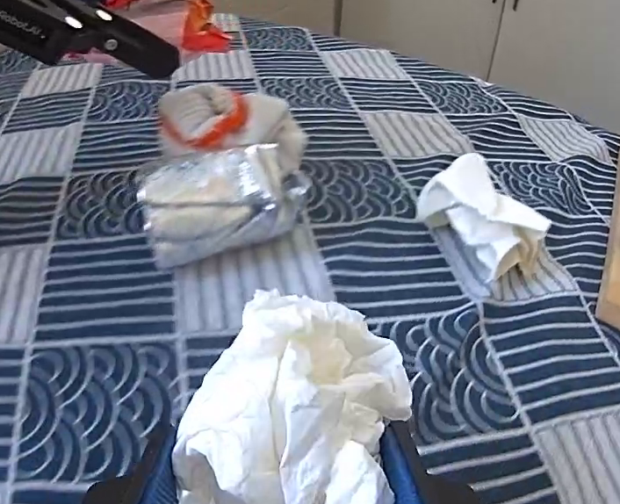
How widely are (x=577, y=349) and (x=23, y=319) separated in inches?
11.11

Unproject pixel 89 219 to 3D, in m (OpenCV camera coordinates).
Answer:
(-0.131, -0.021, 0.305)

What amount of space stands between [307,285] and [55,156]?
21.7 centimetres

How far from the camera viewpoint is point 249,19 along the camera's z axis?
625 millimetres

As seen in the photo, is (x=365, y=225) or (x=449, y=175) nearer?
(x=449, y=175)

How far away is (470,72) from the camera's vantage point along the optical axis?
150.2 centimetres

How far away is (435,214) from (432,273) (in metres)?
0.042

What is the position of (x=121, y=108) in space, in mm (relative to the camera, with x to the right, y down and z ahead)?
(-154, -122, 422)

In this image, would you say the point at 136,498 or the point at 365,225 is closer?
the point at 136,498

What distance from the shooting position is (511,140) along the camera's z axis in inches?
16.83

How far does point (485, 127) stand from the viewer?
431 mm

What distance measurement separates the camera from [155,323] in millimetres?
247

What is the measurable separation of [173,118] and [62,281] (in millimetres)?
109

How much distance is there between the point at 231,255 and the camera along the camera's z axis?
0.287m

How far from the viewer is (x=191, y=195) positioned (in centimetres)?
25.3

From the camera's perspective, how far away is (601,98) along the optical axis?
1339 millimetres

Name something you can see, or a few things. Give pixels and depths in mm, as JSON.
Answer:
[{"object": "blue patterned cloth", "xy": [22, 333], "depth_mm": 234}, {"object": "crumpled white tissue", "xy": [285, 473], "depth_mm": 96}, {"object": "foil wad", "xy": [219, 214], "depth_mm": 260}, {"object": "white-and-orange wad", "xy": [215, 118], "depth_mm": 294}]

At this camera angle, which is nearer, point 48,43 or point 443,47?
point 48,43
